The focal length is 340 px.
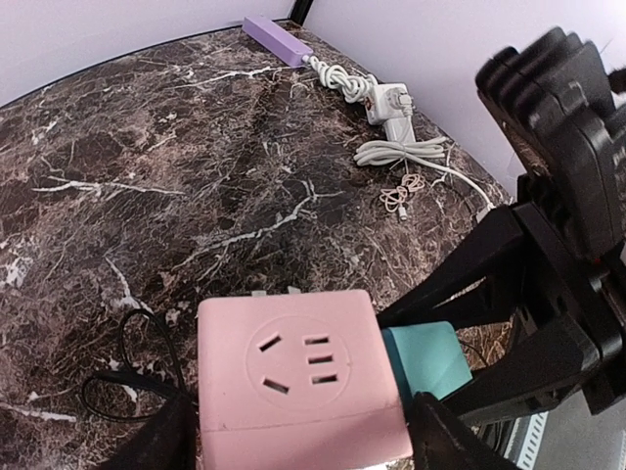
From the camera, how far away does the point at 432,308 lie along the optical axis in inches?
5.60

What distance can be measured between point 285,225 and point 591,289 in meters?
0.30

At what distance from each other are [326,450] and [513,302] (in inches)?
4.68

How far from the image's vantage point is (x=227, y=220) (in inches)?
13.30

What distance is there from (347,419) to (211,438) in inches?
1.47

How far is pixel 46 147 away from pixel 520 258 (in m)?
0.44

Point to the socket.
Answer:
(298, 376)

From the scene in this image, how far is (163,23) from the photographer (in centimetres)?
45.8

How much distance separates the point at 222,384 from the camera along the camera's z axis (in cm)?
8.6

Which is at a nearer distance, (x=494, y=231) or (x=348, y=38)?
(x=494, y=231)

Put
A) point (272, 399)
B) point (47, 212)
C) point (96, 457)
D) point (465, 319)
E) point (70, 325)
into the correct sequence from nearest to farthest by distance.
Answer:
point (272, 399) → point (465, 319) → point (96, 457) → point (70, 325) → point (47, 212)

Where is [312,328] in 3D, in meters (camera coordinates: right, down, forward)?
(0.003, 0.029, 0.102)

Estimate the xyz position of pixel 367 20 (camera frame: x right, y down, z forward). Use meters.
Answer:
(0.144, -0.495, 0.651)

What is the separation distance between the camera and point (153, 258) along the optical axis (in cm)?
28.7

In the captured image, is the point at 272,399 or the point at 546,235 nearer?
the point at 272,399

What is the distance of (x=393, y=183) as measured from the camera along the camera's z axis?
46.8 cm

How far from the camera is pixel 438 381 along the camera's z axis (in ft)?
0.38

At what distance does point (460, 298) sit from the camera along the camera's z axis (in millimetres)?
151
